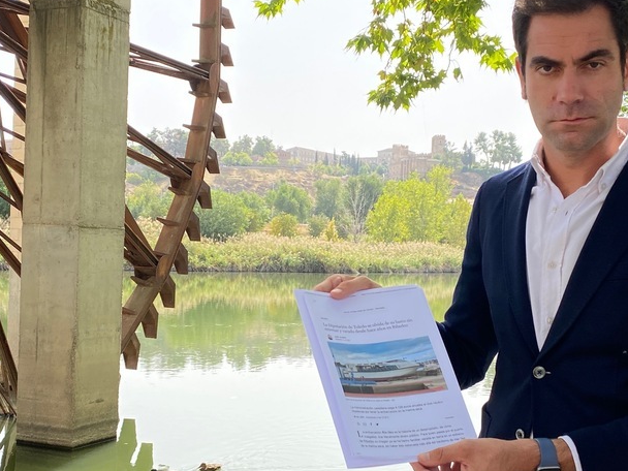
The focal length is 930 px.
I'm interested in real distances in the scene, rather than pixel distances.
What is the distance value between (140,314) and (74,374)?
11.0 feet

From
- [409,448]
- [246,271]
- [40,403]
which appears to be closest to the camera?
[409,448]

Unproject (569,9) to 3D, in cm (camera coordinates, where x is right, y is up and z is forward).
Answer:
(47, 41, 169)

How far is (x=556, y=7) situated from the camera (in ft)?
5.58

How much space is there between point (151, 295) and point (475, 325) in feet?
31.7

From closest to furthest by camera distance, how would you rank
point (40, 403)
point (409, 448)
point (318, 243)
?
point (409, 448)
point (40, 403)
point (318, 243)

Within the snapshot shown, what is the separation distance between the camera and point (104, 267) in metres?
8.10

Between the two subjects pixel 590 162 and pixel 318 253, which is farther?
pixel 318 253

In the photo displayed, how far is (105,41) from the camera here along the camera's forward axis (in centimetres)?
825

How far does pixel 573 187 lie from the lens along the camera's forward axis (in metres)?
1.81

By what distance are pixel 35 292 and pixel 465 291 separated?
21.2ft

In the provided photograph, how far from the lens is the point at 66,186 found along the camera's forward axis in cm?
790

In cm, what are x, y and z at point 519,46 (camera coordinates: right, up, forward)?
(40, 37, 182)

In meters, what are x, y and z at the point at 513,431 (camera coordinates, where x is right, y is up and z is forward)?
(0.39, -0.38, 1.76)

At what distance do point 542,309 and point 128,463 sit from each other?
6554 millimetres

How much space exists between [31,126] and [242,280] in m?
28.3

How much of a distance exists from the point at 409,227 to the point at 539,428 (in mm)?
68985

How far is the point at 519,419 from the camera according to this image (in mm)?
1748

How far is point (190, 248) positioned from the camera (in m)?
41.6

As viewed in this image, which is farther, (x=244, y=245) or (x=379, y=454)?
(x=244, y=245)

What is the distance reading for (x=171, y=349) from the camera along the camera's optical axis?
14.8 meters

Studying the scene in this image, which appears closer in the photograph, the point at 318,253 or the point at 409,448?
the point at 409,448

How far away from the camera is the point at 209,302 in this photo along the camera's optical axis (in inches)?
974
